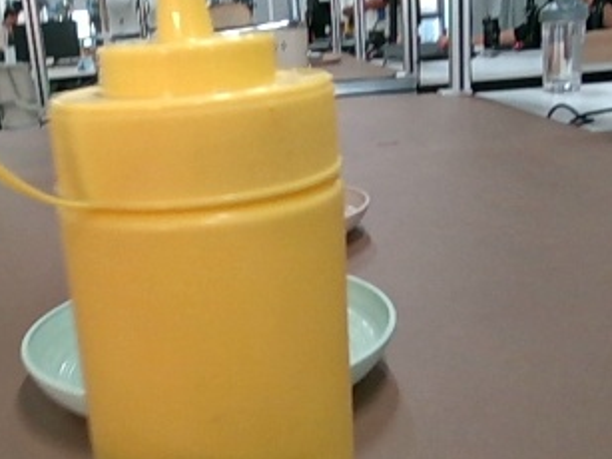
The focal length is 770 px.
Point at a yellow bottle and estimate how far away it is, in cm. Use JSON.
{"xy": [208, 282], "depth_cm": 14.5}
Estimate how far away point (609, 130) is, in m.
1.047
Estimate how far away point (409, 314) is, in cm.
46.7
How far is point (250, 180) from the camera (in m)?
0.141
